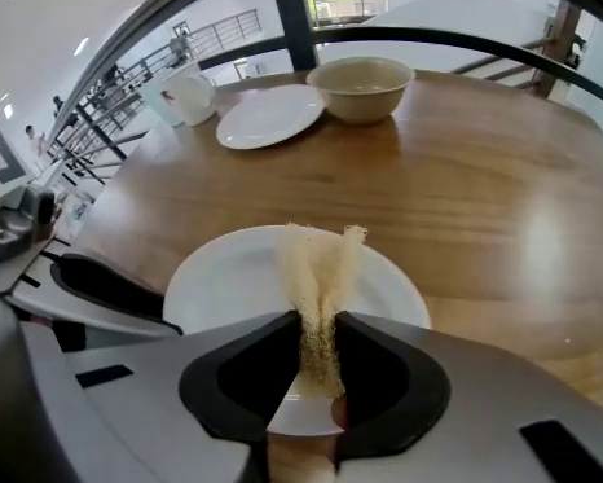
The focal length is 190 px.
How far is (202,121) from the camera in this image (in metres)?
0.286

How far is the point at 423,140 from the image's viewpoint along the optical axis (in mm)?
162

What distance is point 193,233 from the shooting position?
0.601 ft

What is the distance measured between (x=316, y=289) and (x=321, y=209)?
74 mm

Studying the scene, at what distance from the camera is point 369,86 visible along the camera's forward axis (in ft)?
0.625

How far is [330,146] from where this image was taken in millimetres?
186

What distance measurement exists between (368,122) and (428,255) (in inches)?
6.06

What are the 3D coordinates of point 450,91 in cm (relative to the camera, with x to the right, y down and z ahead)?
(21.4, -21.5, 18.8)

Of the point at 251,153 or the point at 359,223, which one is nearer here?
the point at 359,223

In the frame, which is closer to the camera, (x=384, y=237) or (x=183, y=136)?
(x=384, y=237)

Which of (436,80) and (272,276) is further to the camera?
(436,80)

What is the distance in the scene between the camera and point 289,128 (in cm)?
20.8

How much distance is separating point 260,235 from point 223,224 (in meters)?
0.055

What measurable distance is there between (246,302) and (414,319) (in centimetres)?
10.6

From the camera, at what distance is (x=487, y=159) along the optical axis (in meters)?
0.133

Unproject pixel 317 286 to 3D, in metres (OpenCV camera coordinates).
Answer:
(0.008, 0.025, 0.106)

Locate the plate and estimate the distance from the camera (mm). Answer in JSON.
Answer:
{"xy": [224, 282], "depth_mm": 142}

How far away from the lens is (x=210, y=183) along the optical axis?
0.685ft

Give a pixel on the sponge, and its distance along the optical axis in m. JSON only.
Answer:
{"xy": [316, 264], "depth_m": 0.108}
